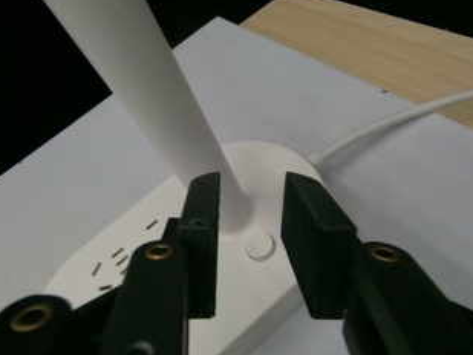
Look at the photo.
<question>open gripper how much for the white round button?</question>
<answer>1.4 cm</answer>
